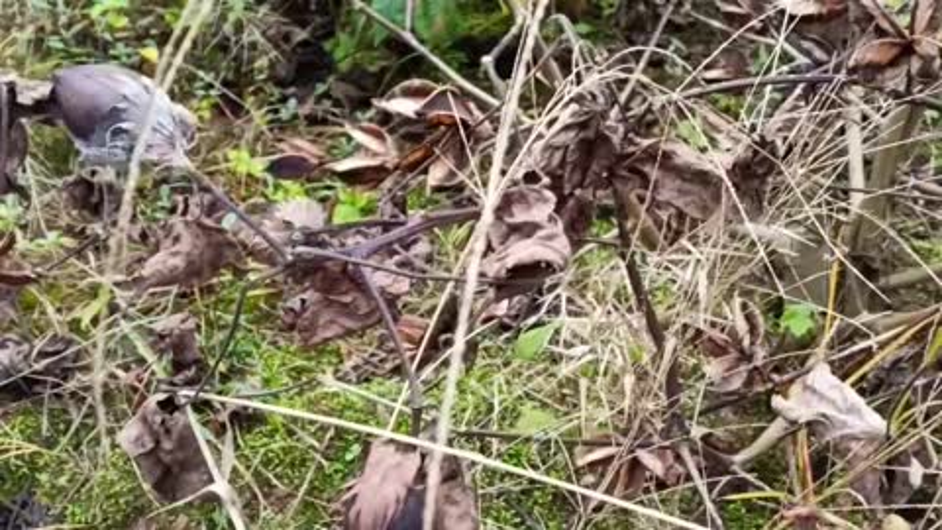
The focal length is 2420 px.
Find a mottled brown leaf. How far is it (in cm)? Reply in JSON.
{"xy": [838, 423], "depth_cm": 114.3}
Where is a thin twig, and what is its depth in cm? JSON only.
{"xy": [399, 352], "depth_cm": 110.6}
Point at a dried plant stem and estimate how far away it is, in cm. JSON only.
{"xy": [878, 201], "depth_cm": 136.8}
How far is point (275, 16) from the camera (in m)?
1.805
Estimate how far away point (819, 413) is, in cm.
115.1
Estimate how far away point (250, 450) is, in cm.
135.9
